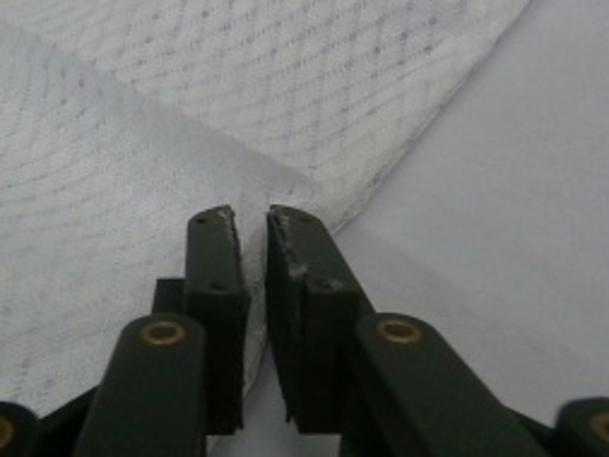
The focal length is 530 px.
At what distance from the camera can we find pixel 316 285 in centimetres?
7.7

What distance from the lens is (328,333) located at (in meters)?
0.08

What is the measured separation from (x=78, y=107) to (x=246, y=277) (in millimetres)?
75

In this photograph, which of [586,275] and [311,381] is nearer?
[311,381]

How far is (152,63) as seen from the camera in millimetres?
139

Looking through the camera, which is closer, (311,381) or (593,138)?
(311,381)

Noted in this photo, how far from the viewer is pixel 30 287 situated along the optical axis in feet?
0.37

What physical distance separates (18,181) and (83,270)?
3.4cm

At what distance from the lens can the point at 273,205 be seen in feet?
0.32

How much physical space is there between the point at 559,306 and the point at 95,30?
136 mm

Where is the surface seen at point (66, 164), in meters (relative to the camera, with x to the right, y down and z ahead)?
(-0.062, -0.017, 0.129)

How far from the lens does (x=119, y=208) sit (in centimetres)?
12.1

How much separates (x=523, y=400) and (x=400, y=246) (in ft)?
0.12

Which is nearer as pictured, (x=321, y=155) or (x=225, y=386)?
(x=225, y=386)

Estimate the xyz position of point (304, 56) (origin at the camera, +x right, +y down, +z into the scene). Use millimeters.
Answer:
(-1, -45, 139)

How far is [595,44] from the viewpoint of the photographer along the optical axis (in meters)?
0.14

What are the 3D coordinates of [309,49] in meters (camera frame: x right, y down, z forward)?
(0.001, -0.047, 0.139)

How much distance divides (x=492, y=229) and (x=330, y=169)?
0.122ft

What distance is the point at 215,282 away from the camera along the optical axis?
76mm

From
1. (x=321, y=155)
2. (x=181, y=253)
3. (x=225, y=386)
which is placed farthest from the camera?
(x=321, y=155)

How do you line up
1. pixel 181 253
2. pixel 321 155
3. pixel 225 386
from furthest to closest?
pixel 321 155 > pixel 181 253 > pixel 225 386

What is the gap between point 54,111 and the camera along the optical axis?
5.31 inches
